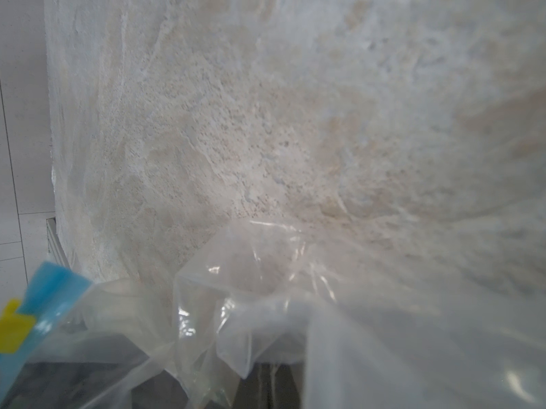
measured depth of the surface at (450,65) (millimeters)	56
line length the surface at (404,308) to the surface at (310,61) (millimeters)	76
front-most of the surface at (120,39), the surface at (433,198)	surface at (433,198)
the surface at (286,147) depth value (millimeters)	85
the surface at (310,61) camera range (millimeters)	76
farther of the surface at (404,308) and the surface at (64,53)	surface at (64,53)
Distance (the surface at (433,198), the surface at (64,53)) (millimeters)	367
